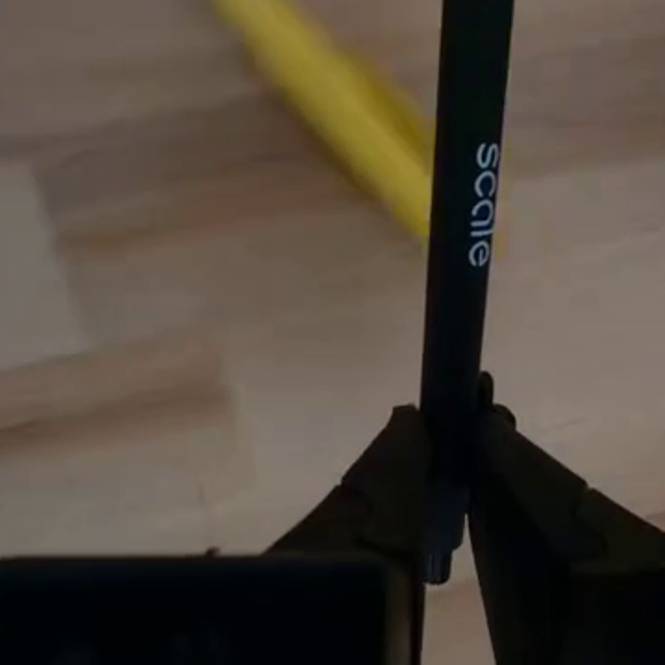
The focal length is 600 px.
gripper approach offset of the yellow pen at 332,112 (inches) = 1.3
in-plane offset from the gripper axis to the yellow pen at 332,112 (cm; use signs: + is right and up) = (-2.3, 5.7)
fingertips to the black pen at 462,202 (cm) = 4.6
